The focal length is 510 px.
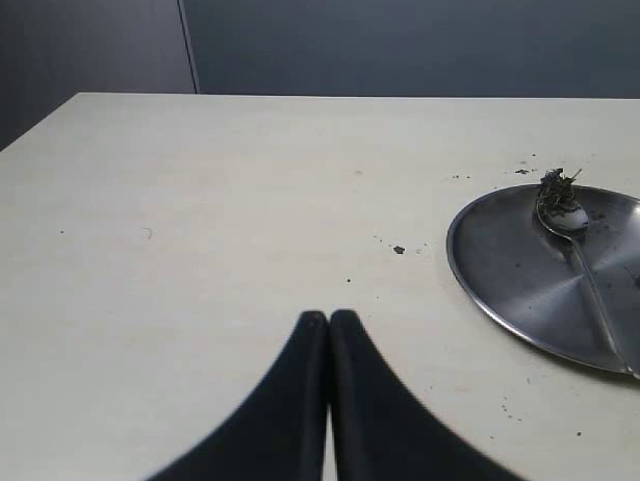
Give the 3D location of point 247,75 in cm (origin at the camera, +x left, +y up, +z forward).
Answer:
(14.1, 31.9, 97.8)

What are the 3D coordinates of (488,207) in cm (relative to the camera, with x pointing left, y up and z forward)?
(-14.4, 2.8, 43.7)

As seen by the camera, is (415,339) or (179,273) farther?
(179,273)

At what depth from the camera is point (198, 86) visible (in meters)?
1.01

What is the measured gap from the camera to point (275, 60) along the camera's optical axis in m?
0.95

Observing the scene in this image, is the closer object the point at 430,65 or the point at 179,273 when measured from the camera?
the point at 179,273

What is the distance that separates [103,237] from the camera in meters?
0.44

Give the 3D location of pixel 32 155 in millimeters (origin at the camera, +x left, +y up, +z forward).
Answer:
(314, 93, 563)

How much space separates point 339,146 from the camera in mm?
558

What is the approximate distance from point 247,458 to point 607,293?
0.37 metres

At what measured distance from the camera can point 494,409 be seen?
29.8 centimetres

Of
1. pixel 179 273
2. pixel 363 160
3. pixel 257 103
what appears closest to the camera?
pixel 179 273

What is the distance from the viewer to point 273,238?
0.43 meters

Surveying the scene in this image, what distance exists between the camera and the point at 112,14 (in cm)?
93.3

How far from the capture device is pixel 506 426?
290 millimetres

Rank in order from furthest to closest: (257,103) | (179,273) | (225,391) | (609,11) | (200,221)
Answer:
(609,11) → (257,103) → (200,221) → (179,273) → (225,391)

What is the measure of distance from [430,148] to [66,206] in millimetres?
367

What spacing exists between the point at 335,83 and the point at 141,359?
73.3 cm

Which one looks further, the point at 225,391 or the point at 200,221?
the point at 200,221

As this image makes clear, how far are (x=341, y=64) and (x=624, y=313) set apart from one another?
2.320ft

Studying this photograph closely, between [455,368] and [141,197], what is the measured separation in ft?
1.07

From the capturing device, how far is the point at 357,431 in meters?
0.07
